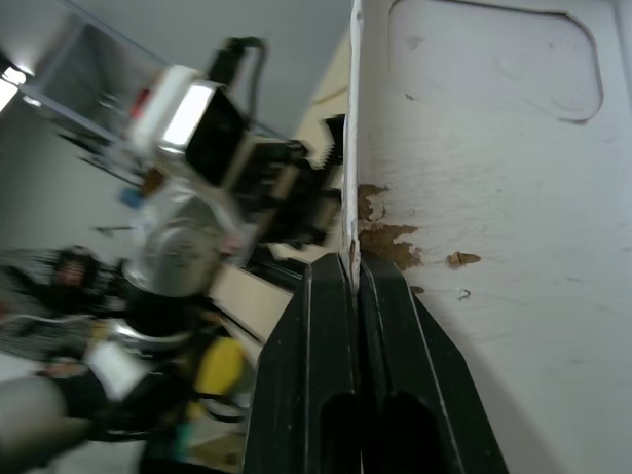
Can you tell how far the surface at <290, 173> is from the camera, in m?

0.232 metres

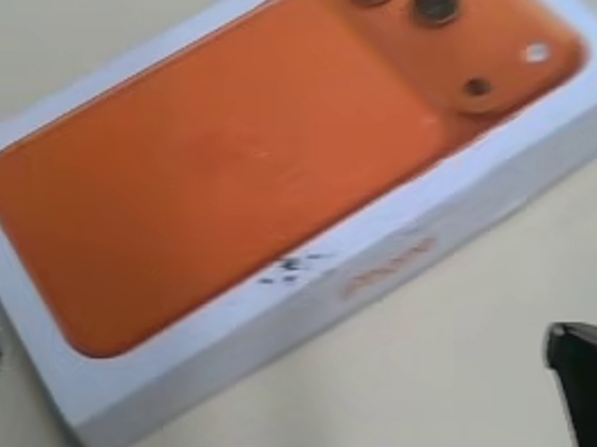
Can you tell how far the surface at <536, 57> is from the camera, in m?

0.227 metres

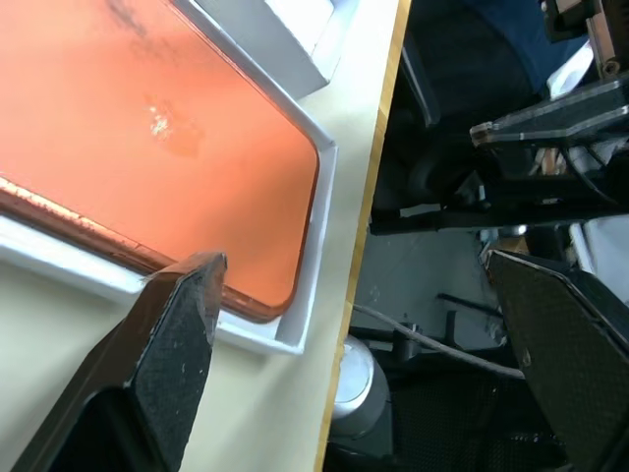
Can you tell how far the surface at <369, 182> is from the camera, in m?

0.226 metres

